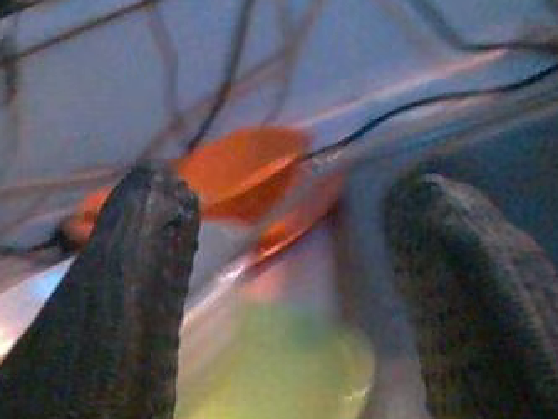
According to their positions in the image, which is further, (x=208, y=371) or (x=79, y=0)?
(x=79, y=0)

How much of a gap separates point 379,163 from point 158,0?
0.825 feet

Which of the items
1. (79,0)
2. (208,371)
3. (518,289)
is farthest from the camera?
(79,0)

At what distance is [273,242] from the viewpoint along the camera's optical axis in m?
0.46

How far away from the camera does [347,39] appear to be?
618 millimetres

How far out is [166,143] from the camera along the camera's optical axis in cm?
64.3

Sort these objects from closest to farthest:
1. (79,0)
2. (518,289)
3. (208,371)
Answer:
(518,289), (208,371), (79,0)

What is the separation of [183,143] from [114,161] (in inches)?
2.94

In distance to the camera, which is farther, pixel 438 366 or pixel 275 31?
pixel 275 31

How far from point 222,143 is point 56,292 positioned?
19.45 inches

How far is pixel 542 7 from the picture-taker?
59.5 centimetres

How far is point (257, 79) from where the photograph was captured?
0.63 metres

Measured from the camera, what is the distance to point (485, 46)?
23.74 inches

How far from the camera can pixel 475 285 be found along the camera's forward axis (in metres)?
0.07

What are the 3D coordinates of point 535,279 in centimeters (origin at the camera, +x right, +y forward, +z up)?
(2.6, 7.2, -0.7)

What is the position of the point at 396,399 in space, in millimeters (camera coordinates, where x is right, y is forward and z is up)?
(43, 262, -71)

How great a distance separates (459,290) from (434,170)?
48.5 centimetres

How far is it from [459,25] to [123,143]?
334mm

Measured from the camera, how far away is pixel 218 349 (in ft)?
0.85

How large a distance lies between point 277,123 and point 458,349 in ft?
1.90

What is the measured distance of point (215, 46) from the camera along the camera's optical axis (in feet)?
2.01

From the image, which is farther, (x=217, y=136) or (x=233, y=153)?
(x=217, y=136)

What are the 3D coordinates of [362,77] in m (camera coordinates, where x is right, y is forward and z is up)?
(0.078, 0.632, 0.124)
